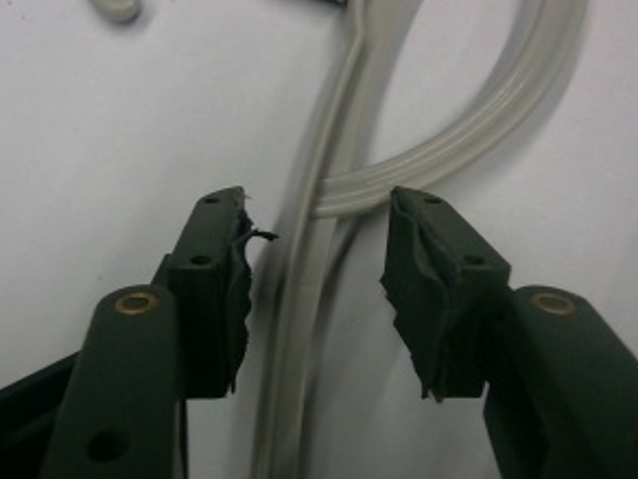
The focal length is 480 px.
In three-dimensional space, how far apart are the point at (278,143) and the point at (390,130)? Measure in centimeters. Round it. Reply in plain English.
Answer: Straight-line distance, the point at (278,143) to the point at (390,130): 3 cm.
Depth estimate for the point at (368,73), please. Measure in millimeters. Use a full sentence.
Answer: Relative to the camera, the point at (368,73) sits at a depth of 126 mm.
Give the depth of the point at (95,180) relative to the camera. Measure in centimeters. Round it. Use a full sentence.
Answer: Measured from the camera, the point at (95,180) is 12 cm away.
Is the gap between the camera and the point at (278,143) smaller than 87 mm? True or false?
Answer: false
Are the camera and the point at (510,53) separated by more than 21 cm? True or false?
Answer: false
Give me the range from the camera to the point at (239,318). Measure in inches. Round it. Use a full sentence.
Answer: From the viewpoint of this photo, the point at (239,318) is 4 in away.
